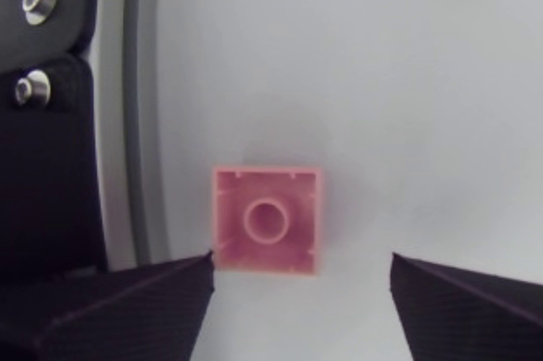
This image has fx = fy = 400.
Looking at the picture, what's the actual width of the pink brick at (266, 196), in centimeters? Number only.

3.1

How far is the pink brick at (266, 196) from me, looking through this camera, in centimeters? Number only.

11.4

